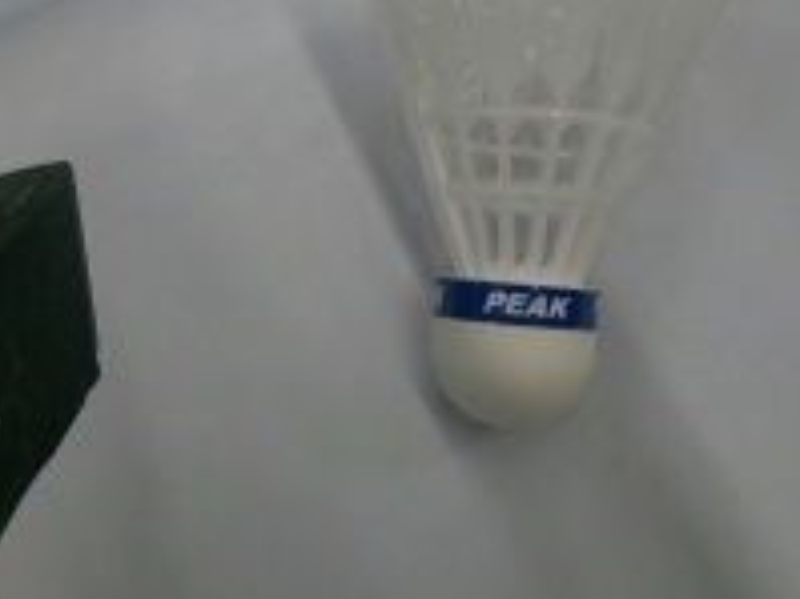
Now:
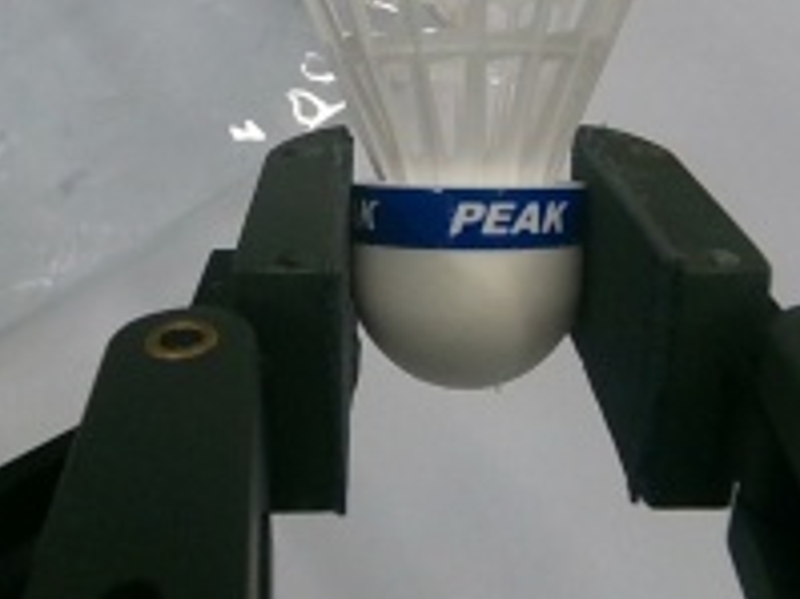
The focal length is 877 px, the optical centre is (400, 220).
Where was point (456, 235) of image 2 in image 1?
moved
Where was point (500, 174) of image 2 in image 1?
moved
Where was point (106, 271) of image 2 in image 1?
out of view
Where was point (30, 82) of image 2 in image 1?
out of view
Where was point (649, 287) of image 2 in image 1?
on the gripper
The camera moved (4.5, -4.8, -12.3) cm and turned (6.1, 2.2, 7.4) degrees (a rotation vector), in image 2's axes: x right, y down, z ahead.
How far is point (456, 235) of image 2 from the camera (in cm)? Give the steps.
Match in image 1: it moved, so can't triangulate
Depth: about 9.3 cm
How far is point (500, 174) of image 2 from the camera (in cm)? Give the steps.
Match in image 1: it moved, so can't triangulate
Depth: about 9.7 cm
